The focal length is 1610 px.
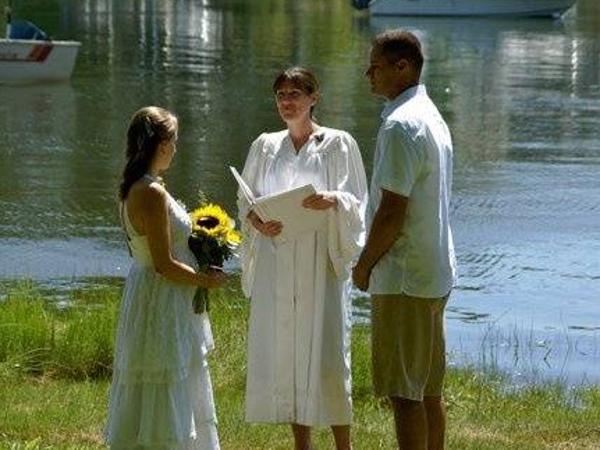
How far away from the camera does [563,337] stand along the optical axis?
39.6ft

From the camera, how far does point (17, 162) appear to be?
22.1m

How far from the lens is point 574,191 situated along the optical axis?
65.1 feet

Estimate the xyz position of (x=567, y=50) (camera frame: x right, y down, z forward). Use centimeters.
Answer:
(760, -495, 4564)

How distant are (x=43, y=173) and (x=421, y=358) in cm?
1539

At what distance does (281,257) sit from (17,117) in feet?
68.7

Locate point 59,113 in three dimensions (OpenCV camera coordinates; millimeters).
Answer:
(-4181, -1934, 27924)

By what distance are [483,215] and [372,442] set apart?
10.2 m

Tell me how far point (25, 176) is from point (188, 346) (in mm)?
14683

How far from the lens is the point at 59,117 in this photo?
27345mm

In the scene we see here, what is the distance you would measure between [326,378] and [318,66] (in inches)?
1282

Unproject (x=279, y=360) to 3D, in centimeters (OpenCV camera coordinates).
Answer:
(-9, 59, 699)

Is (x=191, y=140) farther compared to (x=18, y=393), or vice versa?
(x=191, y=140)

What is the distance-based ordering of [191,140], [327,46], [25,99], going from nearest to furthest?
1. [191,140]
2. [25,99]
3. [327,46]

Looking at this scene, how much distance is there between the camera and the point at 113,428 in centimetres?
633

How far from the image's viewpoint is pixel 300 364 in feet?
22.9

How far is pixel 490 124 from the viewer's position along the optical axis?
2722cm

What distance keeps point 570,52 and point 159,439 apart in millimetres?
40067

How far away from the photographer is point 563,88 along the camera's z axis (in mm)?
34292

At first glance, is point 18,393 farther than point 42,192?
No

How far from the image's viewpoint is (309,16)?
207ft

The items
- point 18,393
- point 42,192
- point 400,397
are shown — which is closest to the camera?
point 400,397

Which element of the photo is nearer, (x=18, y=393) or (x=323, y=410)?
(x=323, y=410)
